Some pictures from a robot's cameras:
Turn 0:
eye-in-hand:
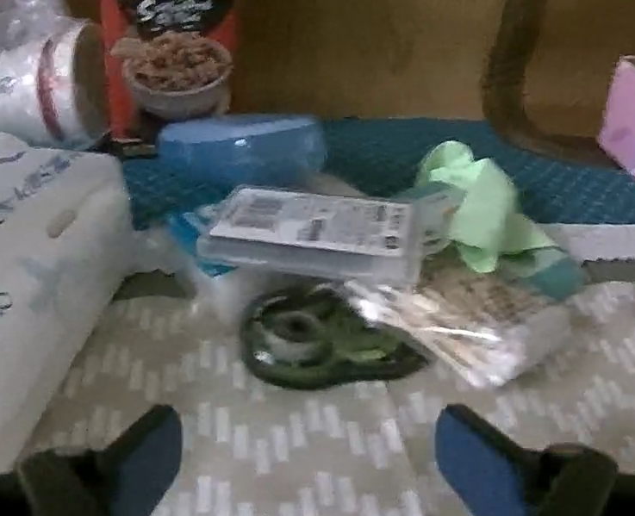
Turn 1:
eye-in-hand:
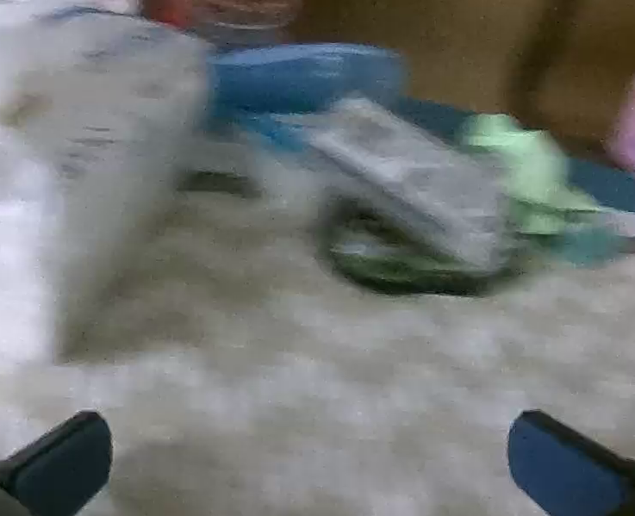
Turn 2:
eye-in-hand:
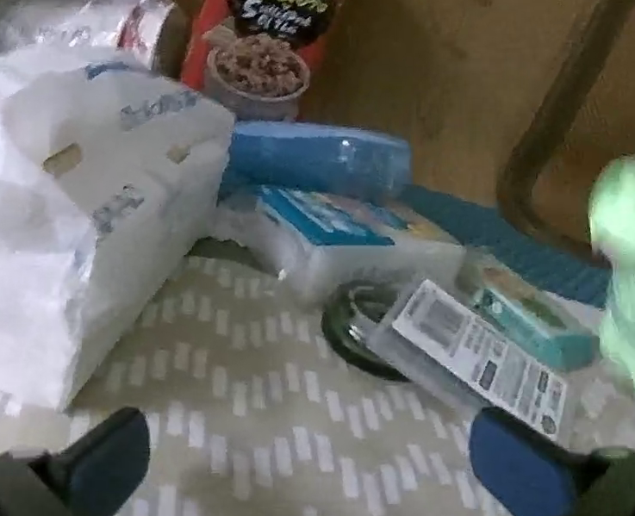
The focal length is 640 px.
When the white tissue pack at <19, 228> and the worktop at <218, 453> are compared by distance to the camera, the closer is the white tissue pack.
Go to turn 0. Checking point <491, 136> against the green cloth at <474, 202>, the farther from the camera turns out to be point <491, 136>.
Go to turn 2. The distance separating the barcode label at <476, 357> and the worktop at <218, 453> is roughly ten centimetres.
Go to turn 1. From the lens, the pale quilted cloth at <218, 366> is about eighteen centimetres away.
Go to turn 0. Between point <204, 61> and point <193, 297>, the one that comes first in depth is point <193, 297>.
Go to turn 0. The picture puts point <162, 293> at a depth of twenty-eight centimetres.
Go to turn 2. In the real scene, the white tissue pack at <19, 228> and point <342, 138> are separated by eighteen centimetres, point to point.
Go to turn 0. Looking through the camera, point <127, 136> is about forty centimetres away.
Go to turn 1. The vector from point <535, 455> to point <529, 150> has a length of twenty-four centimetres.
